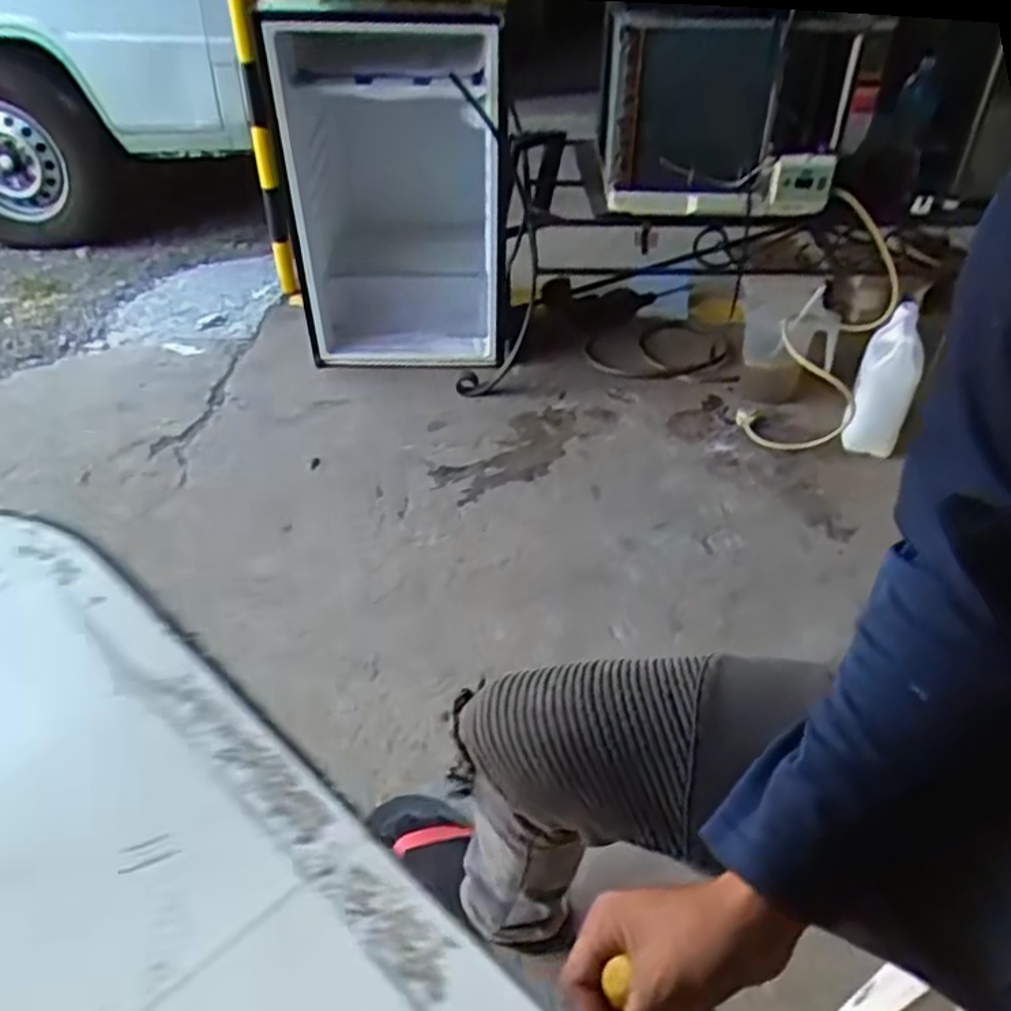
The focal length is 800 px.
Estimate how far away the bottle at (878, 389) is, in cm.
165.3
